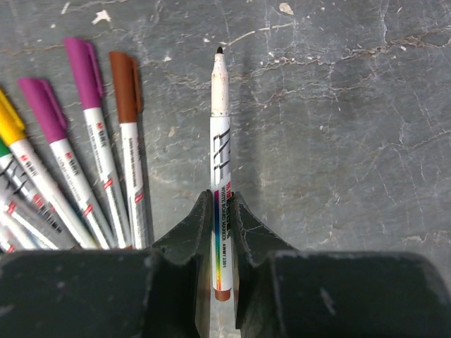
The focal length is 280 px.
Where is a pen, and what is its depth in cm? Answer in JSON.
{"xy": [79, 49], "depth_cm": 15.9}
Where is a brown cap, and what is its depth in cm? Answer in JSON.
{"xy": [124, 66], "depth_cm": 16.0}
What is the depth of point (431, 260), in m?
0.189
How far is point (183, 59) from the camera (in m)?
0.168
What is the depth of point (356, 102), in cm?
17.1
